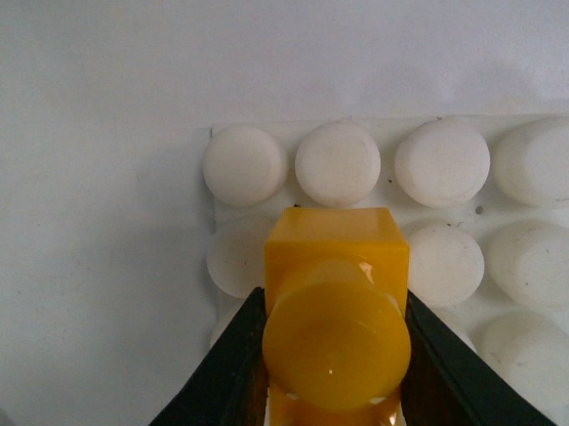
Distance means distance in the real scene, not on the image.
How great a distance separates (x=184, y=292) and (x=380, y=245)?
10.4 centimetres

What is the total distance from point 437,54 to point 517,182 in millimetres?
51

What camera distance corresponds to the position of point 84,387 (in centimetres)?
18.2

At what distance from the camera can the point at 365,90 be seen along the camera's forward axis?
0.468 feet

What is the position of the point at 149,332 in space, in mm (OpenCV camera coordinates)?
(-57, 50, 171)

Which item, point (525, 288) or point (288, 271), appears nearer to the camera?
point (288, 271)

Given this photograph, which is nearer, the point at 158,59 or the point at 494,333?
the point at 494,333

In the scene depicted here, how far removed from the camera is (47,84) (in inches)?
6.44

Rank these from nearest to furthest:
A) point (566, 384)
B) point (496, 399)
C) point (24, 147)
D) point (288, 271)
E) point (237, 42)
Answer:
point (496, 399) → point (288, 271) → point (566, 384) → point (237, 42) → point (24, 147)

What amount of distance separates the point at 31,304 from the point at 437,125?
18.1cm

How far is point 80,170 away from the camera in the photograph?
16.6 cm

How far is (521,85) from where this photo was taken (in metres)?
0.134

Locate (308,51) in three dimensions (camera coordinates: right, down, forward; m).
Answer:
(0.008, -0.056, 0.144)

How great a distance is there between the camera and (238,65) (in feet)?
0.490

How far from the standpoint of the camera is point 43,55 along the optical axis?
0.532 feet

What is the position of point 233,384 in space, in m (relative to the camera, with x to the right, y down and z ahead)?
(-0.008, 0.028, 0.066)

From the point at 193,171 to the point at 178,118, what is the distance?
0.067ft

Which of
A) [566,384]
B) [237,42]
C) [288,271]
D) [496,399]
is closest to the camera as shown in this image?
[496,399]

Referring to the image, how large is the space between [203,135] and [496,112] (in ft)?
0.339

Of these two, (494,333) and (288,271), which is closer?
(288,271)

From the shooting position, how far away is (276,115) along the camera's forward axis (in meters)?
0.150

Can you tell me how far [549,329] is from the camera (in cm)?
12.3

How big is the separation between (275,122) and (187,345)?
0.097 meters
